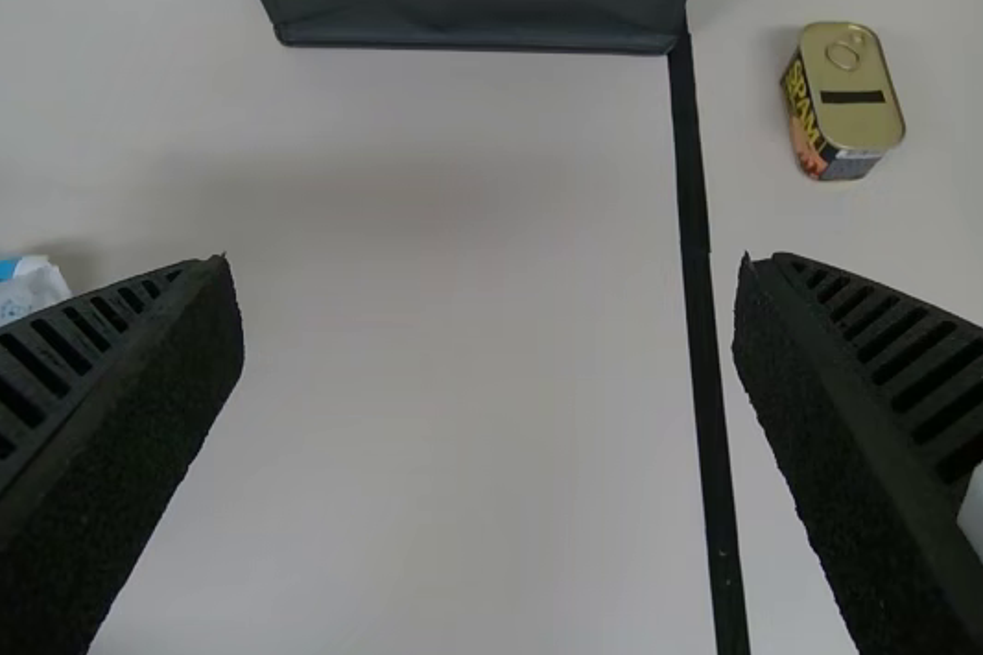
how long is the thing, the small gold-lidded rectangular tin
Answer in millimeters. Leave out the unit. 107
How far from the camera would you say the small gold-lidded rectangular tin is, in millimeters? Leave out the unit. 466
How far is the black strip at (683, 102) from where the picture was taken, in millimeters? Leave out the unit. 513
